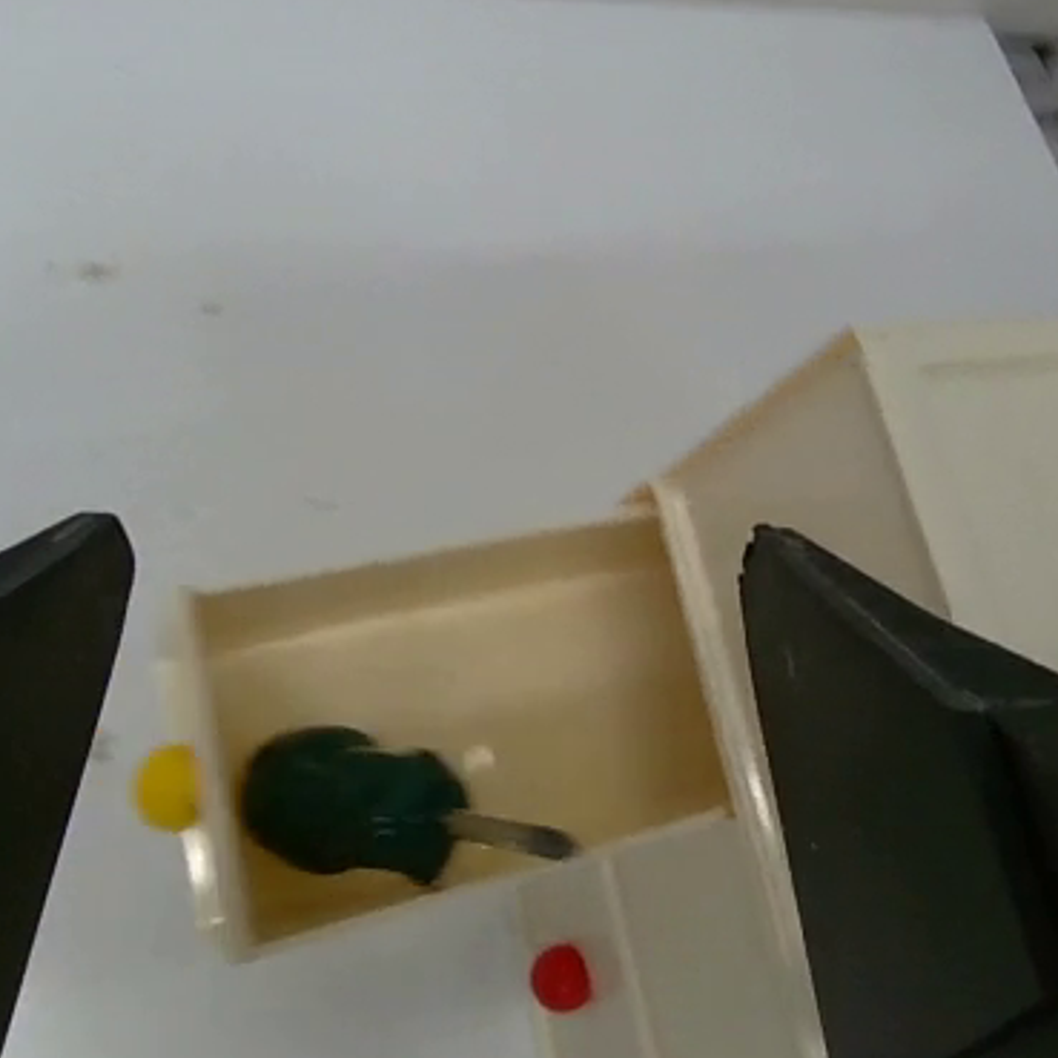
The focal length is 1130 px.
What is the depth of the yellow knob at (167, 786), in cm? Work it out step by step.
Physical size ≈ 1.7 cm
Edges: (167, 746), (167, 830)
Apparent size = 830 - 746 = 84 px
Distance = focal length × physical size / apparent size = 1130 × 1.7 / 84 = 22.9 cm
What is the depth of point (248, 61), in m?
0.474
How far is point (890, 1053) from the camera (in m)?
0.096
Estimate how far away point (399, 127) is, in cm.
48.7
